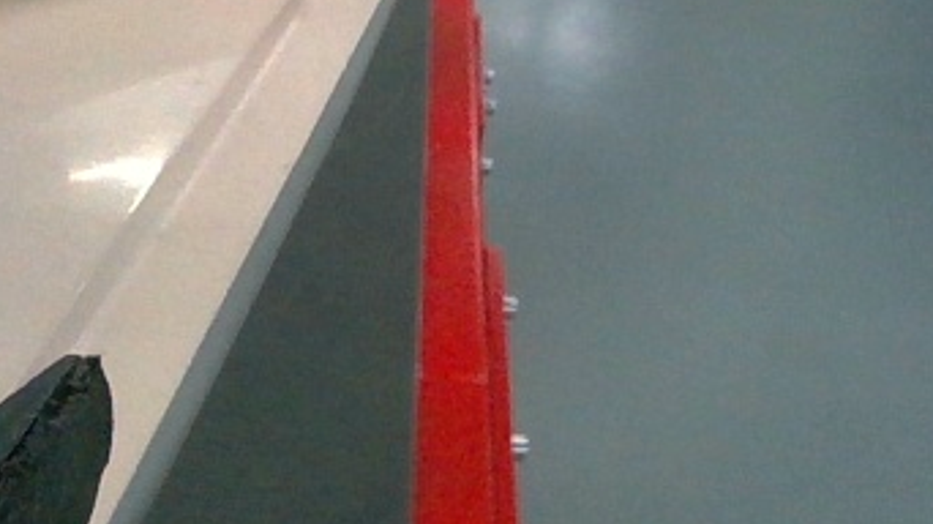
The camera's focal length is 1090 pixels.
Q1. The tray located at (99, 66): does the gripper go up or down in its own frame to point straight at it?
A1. down

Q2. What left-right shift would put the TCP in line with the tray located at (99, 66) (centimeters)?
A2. left: 10.5 centimeters

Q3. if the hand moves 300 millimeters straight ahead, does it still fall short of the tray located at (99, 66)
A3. no

